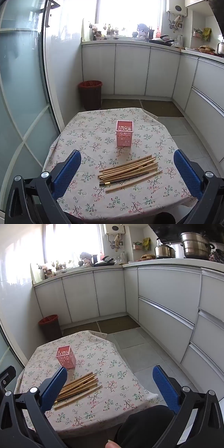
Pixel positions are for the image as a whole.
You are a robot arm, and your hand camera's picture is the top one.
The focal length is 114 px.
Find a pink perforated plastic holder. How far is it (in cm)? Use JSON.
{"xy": [124, 133], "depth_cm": 48.0}
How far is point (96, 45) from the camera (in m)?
1.059
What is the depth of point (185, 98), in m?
1.174
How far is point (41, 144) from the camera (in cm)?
38.6
